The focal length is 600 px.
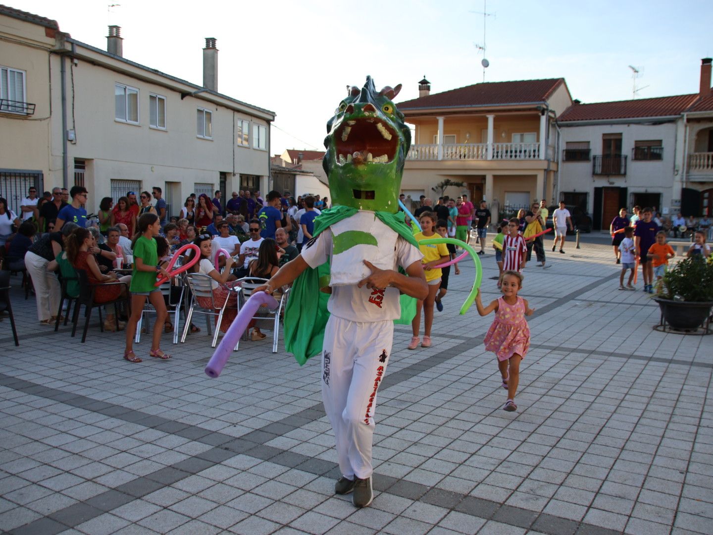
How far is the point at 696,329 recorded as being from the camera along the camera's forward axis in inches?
363

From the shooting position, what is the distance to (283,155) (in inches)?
2695

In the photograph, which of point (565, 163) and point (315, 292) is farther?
point (565, 163)

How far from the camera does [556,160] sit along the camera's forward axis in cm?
3478

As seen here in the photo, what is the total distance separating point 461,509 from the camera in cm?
384

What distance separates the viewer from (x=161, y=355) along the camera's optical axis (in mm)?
7277

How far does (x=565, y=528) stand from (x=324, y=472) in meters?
1.67

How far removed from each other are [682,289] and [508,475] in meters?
6.17

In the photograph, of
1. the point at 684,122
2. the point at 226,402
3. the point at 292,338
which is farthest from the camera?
the point at 684,122

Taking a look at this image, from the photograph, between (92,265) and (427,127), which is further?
(427,127)

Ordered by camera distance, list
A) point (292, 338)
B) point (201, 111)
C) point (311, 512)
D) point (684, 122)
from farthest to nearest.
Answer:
1. point (684, 122)
2. point (201, 111)
3. point (292, 338)
4. point (311, 512)

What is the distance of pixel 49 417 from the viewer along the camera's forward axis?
5331 millimetres

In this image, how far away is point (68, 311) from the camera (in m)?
9.04

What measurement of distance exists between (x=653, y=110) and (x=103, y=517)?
36448 millimetres

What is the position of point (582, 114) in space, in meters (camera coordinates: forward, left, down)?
(35.08, -13.17, -8.95)

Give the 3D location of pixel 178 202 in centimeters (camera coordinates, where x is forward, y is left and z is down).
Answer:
(2246, 662, -242)

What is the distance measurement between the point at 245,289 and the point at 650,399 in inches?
195

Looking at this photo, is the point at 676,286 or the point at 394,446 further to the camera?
the point at 676,286

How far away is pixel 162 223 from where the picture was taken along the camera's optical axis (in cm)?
1893

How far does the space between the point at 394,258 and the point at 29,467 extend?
3030mm

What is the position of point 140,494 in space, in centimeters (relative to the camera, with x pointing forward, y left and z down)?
(399, 143, 150)

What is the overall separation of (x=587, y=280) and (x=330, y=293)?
1236 cm

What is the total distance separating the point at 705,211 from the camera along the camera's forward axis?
104ft
